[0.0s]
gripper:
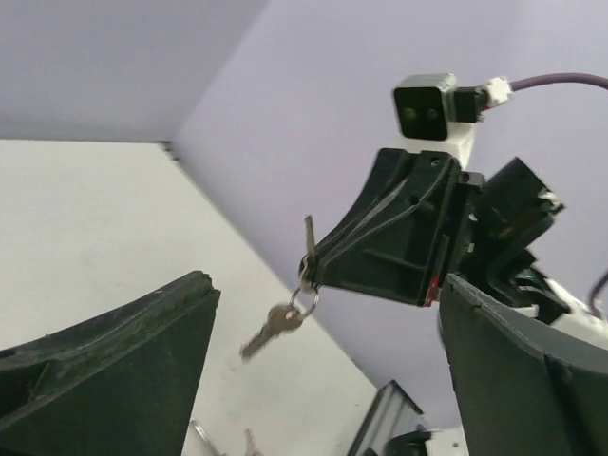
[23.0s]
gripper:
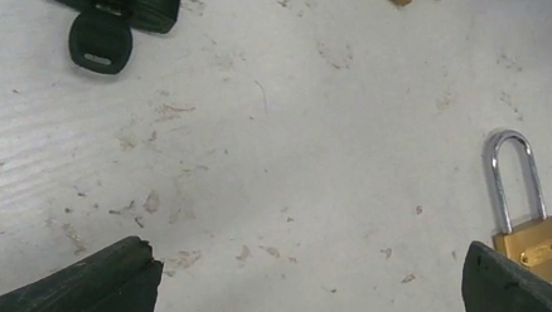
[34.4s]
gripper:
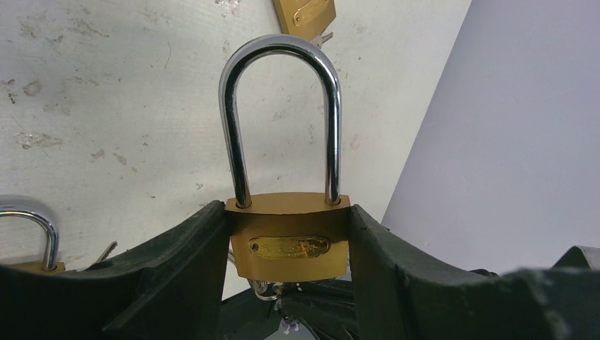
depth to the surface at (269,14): 0.270 metres
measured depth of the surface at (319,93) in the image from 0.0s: 0.838 metres
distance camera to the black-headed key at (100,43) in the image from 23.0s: 0.251 metres
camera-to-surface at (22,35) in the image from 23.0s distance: 0.256 metres
